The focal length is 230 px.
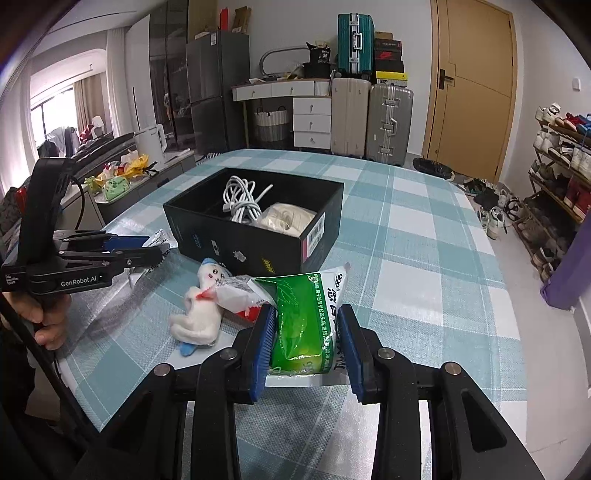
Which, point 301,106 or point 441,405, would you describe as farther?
point 301,106

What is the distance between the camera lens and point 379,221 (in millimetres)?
325

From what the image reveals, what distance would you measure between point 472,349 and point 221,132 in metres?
2.54

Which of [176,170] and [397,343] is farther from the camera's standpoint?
[176,170]

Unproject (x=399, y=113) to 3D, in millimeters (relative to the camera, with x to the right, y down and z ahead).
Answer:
(717, -1098, 1392)

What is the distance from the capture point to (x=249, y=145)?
2183mm

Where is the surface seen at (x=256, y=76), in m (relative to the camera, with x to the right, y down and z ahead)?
(-0.551, -1.973, 1.875)

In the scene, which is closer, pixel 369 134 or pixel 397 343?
pixel 397 343

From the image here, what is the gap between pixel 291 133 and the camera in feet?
6.46

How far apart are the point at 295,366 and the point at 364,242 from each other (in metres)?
0.22

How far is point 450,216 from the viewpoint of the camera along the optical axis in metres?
0.34

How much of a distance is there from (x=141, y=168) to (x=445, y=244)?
3.696ft

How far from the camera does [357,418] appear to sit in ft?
0.43

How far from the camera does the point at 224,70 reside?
1.56 metres

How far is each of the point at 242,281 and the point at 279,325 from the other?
9.4cm

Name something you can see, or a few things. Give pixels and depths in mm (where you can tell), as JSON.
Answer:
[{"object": "shoe rack", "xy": [564, 166]}, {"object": "box", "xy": [237, 255], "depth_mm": 210}, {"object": "coiled white cable", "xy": [241, 201]}, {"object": "wooden door", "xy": [477, 88]}, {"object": "white plush toy", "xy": [199, 313], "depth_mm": 164}]

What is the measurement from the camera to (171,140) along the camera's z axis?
2442mm

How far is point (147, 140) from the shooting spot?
835mm
